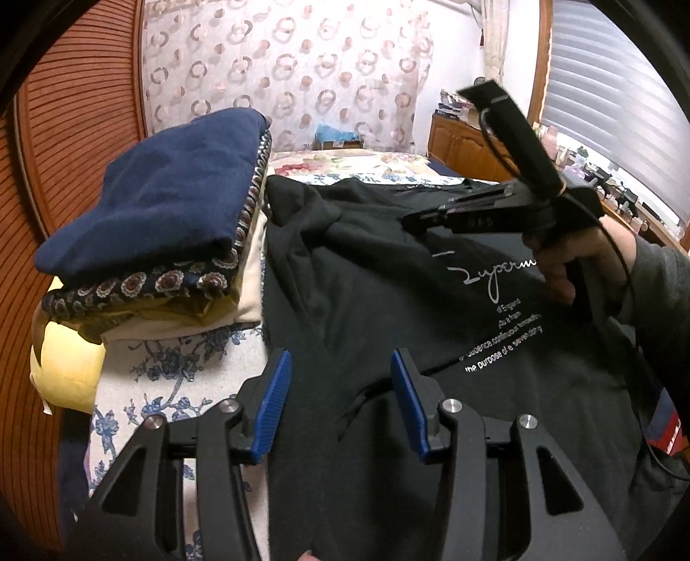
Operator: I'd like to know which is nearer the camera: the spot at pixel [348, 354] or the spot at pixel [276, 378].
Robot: the spot at pixel [276, 378]
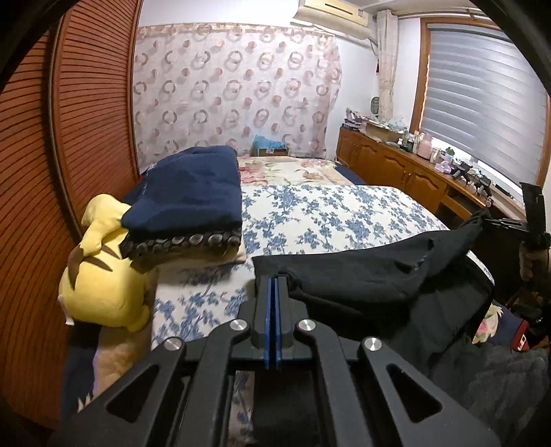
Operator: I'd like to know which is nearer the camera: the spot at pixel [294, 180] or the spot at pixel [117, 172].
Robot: the spot at pixel [117, 172]
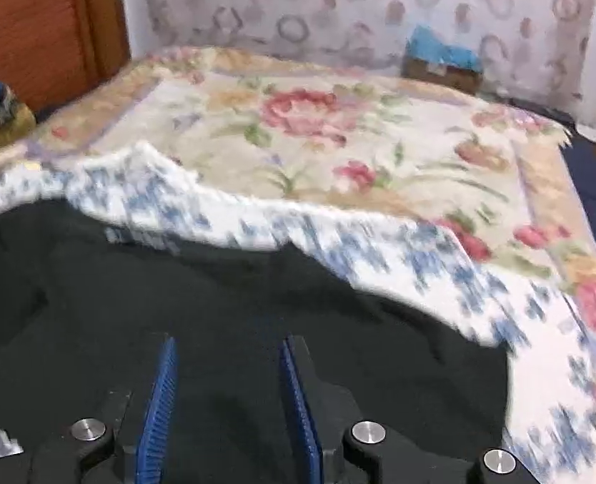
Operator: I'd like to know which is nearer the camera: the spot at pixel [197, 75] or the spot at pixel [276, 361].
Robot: the spot at pixel [276, 361]
